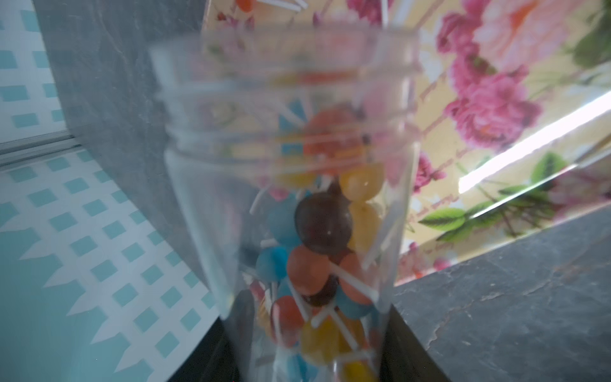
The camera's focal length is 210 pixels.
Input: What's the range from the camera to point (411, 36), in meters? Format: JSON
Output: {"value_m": 0.100}
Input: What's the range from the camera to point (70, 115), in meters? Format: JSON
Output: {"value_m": 0.358}
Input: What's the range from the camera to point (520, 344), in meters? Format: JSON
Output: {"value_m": 0.143}
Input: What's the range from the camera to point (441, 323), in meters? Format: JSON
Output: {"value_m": 0.167}
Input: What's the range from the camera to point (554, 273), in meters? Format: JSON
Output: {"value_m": 0.116}
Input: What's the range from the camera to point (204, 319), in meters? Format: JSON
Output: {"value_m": 0.463}
